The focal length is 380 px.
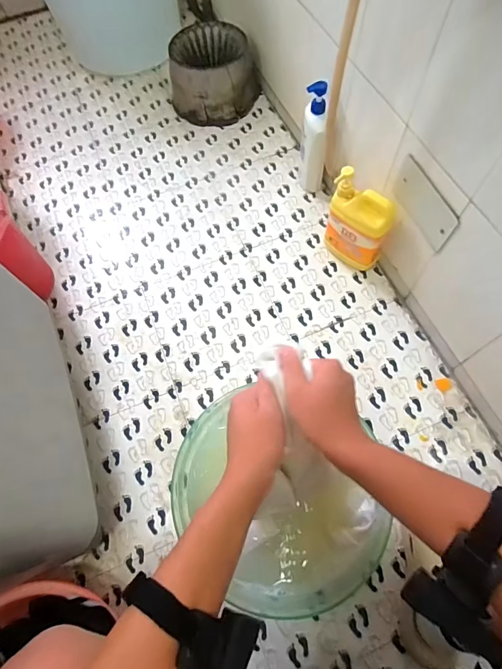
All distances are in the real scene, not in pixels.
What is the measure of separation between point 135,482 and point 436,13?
97.6 cm

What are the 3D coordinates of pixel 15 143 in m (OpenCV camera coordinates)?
(-0.777, -0.629, 1.238)

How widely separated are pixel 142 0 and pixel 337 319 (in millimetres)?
1273

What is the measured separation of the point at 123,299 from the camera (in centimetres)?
99.2

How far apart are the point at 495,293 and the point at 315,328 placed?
389mm

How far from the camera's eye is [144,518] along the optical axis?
777mm

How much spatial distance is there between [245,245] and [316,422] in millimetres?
755

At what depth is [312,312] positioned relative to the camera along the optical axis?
0.949 meters

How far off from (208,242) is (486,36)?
71.5cm

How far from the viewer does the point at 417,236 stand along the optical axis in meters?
0.794

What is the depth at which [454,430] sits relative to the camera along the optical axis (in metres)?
0.819

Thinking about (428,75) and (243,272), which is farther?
(243,272)

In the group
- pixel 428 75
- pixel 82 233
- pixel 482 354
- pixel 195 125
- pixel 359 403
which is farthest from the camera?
pixel 195 125

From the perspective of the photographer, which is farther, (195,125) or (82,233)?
(195,125)

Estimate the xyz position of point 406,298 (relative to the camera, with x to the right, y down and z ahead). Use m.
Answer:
(0.384, -0.088, 0.929)

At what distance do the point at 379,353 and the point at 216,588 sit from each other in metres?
0.697

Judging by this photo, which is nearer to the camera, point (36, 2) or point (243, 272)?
point (243, 272)

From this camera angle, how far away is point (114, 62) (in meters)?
1.347

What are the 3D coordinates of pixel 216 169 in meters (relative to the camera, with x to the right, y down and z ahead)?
(-0.106, -0.507, 1.154)

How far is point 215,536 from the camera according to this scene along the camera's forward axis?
312mm

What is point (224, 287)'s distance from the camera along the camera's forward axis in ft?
3.233

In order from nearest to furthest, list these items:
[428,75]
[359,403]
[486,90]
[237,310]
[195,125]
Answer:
[486,90], [428,75], [359,403], [237,310], [195,125]

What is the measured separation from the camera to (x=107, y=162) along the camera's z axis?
3.890 feet
